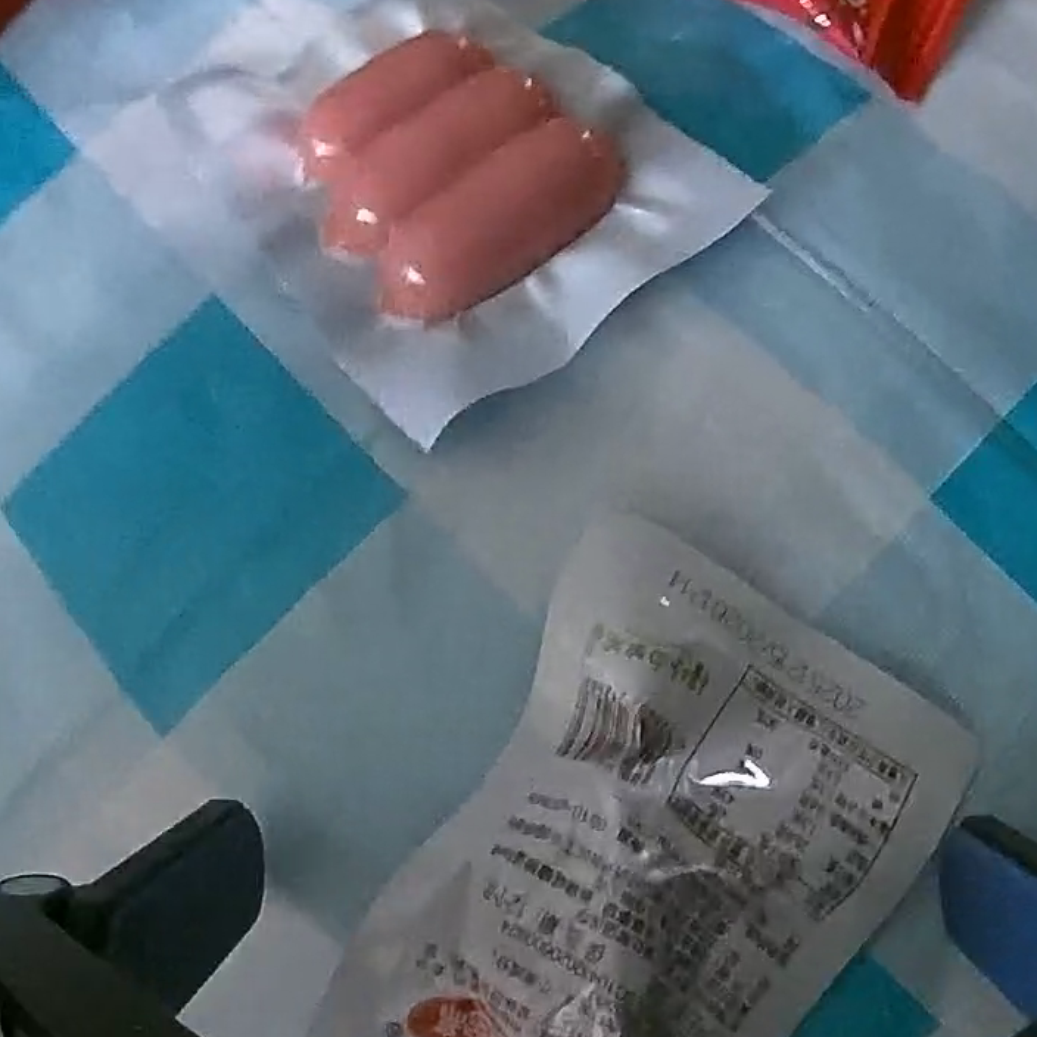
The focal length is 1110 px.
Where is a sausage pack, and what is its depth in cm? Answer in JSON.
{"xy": [450, 198], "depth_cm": 16.7}
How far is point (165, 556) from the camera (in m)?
0.169
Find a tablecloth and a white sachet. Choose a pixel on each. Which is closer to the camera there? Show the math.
Tablecloth: pixel (199, 463), depth ≈ 17.3 cm
White sachet: pixel (656, 846), depth ≈ 14.8 cm
Compare the depths: 14.8 < 17.3
Closer to the camera: white sachet
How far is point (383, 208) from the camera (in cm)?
16.9
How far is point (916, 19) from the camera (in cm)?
18.0
